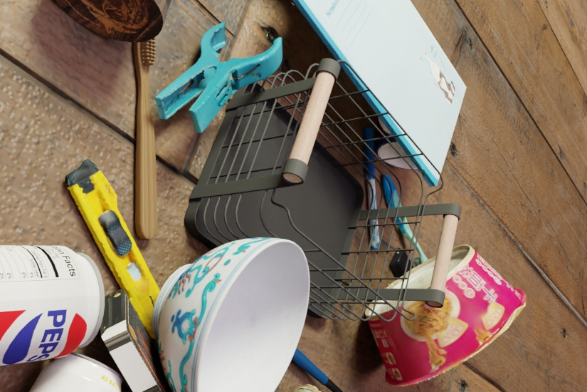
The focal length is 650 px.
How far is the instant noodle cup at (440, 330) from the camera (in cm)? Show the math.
Endpoints: (385, 378), (520, 289)
Real size: about 17.6 cm
Size in pixels = sqrt((520 - 385)^2 + (378 - 289)^2) = 162 px
Depth = focal length * real size / size in pixels = 650 * 17.6 / 162 = 70.6 cm
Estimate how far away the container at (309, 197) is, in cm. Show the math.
Endpoints: (211, 144), (443, 296)
Real size: about 25.5 cm
Size in pixels = sqrt((443 - 211)^2 + (296 - 144)^2) = 277 px
Depth = focal length * real size / size in pixels = 650 * 25.5 / 277 = 59.8 cm
